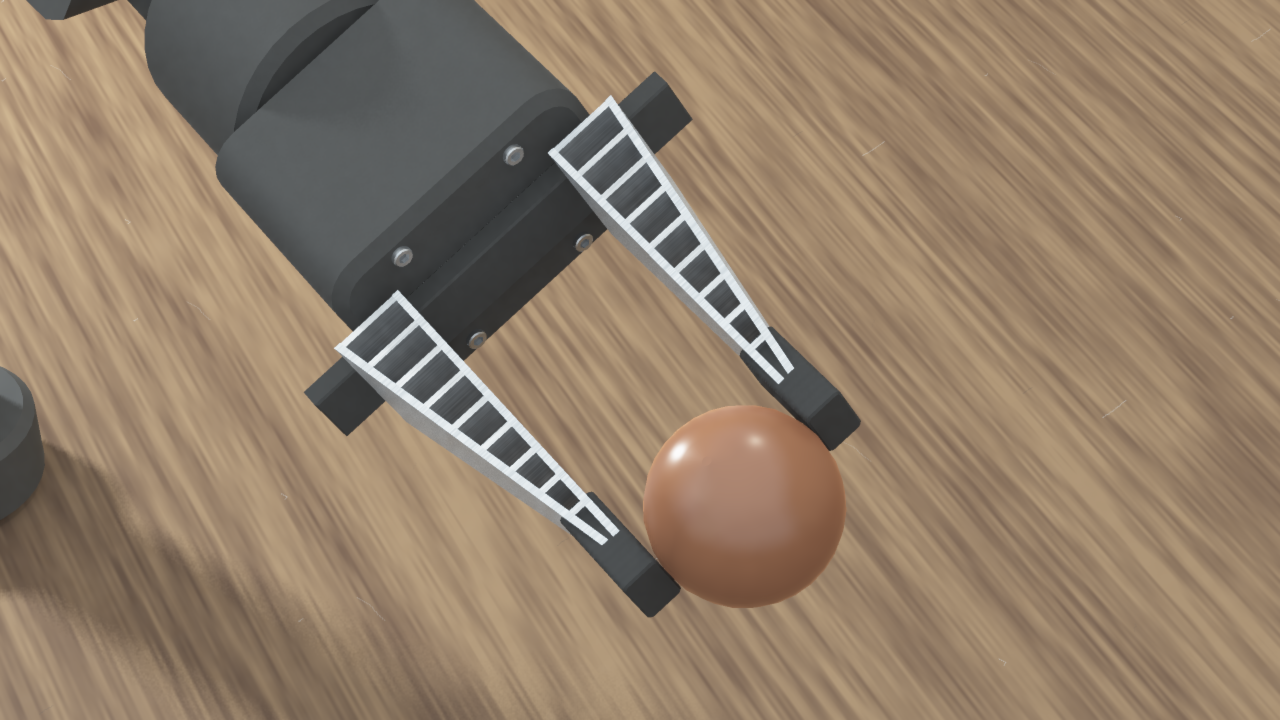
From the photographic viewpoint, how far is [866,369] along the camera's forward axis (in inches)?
50.76

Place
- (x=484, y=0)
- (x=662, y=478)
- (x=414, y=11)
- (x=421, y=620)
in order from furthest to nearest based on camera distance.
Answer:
(x=484, y=0) > (x=421, y=620) > (x=414, y=11) > (x=662, y=478)

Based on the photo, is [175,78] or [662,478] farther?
[175,78]

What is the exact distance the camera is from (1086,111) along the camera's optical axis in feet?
4.700

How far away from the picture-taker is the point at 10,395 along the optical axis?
123.6 cm

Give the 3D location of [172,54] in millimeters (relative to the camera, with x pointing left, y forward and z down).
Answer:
(114, 760, -74)

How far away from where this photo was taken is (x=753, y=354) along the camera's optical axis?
2.183ft

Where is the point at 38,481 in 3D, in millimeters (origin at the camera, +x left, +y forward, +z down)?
(239, 1241, 48)

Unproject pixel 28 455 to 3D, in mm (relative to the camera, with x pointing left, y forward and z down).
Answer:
(240, 1227, 38)

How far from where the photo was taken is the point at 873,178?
54.95 inches

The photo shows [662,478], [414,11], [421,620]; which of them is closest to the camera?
[662,478]

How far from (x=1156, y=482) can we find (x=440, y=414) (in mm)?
595

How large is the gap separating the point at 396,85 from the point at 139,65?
2.592 ft

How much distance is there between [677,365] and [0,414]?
276 millimetres

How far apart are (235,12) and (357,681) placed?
1.501ft

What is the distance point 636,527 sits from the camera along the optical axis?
1217mm

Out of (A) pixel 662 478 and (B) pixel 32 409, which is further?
(B) pixel 32 409

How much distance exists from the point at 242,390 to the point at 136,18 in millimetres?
301

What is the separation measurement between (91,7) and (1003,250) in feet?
2.005

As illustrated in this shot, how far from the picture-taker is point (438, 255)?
71.1cm

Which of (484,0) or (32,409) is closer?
(32,409)

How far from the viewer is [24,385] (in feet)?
4.086

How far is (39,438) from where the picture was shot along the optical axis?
1.241 metres
